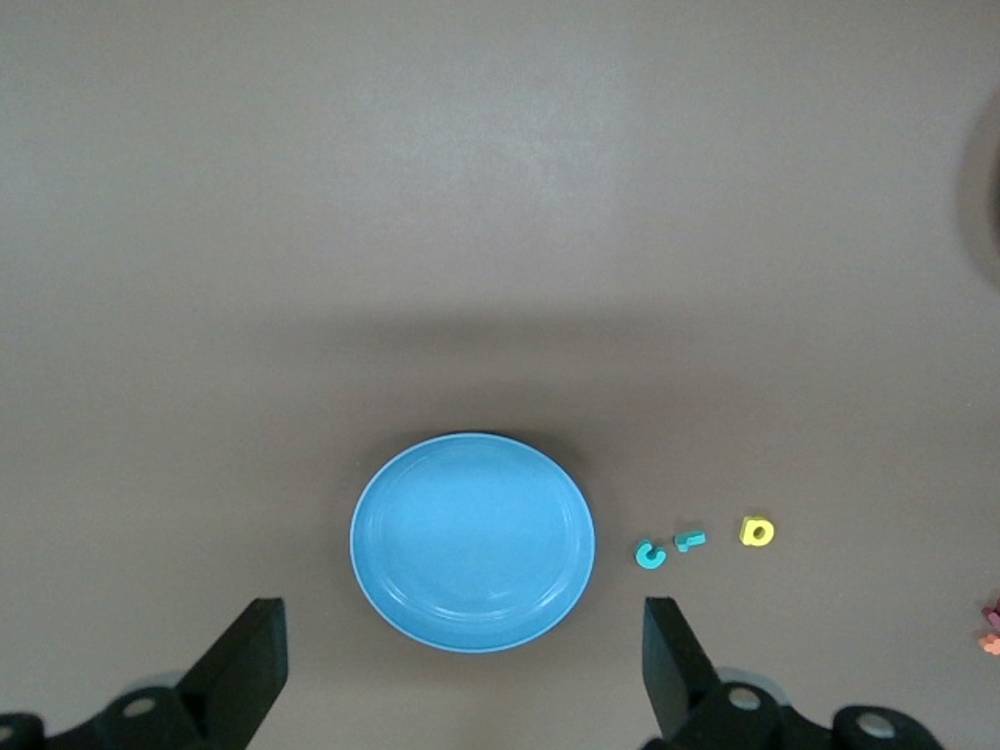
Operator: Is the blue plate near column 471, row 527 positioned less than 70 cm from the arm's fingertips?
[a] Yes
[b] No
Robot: a
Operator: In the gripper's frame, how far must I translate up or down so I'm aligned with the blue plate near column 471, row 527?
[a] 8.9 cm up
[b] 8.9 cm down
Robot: b
